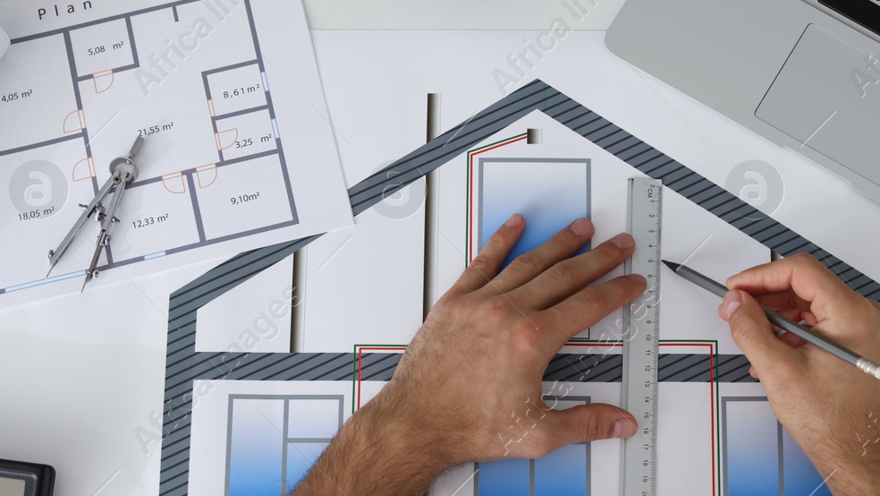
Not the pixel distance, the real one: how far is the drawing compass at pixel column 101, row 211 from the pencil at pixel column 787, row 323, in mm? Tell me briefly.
Looks like 447 mm.

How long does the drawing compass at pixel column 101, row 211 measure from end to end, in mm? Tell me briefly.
Approximately 111 mm.

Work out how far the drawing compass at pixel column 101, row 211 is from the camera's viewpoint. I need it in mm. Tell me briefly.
Close to 738 mm.

